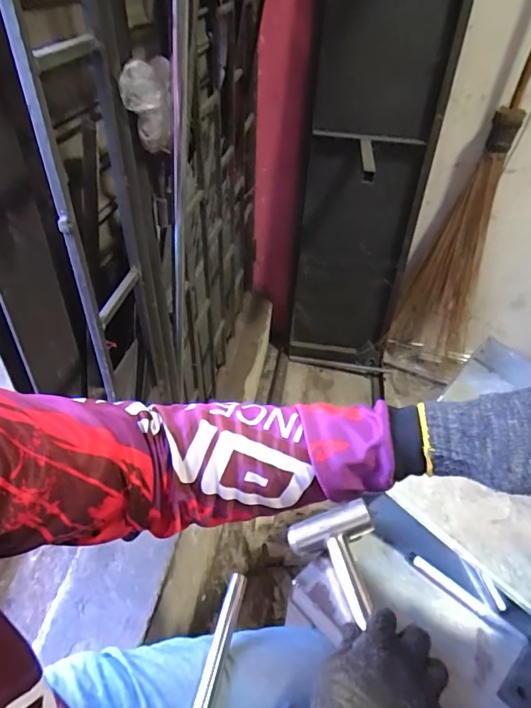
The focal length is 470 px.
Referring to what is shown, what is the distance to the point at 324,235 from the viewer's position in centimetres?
132.7

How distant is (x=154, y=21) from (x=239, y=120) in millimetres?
274

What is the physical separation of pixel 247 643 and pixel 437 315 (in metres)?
1.15

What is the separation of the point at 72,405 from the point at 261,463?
0.14 m

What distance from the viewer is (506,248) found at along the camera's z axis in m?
1.35

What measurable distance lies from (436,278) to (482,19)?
59.6cm

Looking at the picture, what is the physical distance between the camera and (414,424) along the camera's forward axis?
1.117 feet

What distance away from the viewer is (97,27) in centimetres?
49.6

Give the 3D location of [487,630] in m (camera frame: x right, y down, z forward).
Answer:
(0.232, 0.289, 0.492)

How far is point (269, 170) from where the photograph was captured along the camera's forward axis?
1.29 m

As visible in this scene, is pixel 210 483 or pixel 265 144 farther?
pixel 265 144

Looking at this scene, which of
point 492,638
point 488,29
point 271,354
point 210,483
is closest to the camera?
point 210,483

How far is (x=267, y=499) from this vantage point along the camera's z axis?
0.36 metres

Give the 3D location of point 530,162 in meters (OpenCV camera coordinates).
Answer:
(0.669, -0.483, 1.189)

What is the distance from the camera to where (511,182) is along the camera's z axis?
1221mm

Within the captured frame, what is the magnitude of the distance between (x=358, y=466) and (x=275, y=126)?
1.11m

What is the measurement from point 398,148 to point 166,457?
1018 mm

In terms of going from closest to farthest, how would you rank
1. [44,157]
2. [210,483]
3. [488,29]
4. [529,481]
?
[529,481]
[210,483]
[44,157]
[488,29]

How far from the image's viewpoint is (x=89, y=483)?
0.980 feet

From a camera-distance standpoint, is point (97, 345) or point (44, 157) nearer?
point (44, 157)

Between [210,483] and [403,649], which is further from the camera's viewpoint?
[403,649]

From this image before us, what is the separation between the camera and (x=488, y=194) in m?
1.17

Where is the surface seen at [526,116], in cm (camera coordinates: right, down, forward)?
(60.9, -55.5, 110.2)
